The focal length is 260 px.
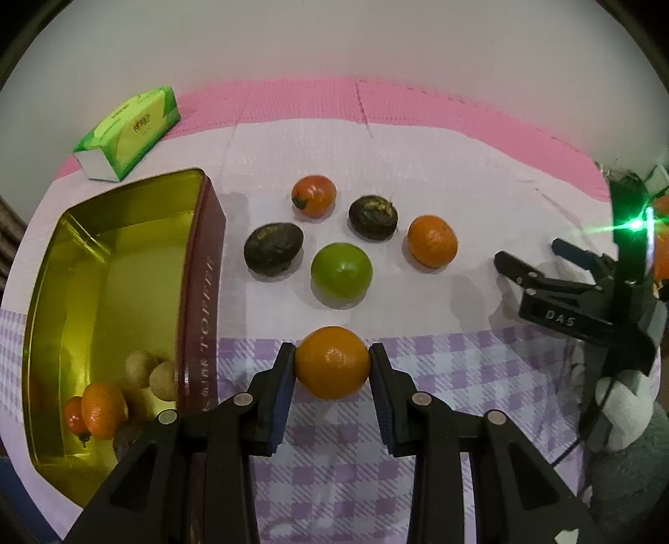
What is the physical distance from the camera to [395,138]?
0.821 feet

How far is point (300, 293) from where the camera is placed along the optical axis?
16.8cm

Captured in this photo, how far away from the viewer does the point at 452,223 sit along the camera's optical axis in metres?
0.204

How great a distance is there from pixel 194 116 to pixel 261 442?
0.391 metres

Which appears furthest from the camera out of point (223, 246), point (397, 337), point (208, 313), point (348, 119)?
point (348, 119)

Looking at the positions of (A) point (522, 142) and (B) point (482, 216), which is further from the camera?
(A) point (522, 142)

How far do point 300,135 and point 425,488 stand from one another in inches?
11.52

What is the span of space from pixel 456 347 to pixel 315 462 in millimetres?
117

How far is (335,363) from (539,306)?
5.14 inches

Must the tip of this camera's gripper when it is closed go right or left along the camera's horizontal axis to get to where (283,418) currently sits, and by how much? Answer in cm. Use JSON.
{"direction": "left", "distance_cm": 1.7}

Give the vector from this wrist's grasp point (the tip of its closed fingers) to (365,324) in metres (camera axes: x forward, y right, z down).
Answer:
(0.032, 0.021, -0.009)

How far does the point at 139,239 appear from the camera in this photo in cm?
17.6

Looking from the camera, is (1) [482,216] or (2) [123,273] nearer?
(2) [123,273]

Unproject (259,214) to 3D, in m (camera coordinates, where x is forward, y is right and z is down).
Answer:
(0.194, -0.058, -0.055)

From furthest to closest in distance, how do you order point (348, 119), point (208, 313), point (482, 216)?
point (348, 119), point (482, 216), point (208, 313)

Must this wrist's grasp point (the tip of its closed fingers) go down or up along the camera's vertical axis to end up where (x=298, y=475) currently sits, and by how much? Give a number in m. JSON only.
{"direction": "down", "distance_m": 0.078}

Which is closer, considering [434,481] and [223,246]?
[434,481]

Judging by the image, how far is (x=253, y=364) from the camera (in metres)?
0.146

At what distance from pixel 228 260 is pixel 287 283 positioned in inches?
1.91

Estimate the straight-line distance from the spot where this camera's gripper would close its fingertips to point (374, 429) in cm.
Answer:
5.8

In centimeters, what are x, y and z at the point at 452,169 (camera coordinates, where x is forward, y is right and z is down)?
(23.6, 12.8, -12.2)

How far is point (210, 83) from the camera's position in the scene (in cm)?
29.3

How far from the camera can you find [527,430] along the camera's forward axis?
0.131 metres

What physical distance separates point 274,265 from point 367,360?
0.084 metres

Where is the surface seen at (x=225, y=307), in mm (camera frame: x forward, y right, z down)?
(160, -71, 16)

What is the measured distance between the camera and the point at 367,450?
0.128m

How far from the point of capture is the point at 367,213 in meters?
0.176
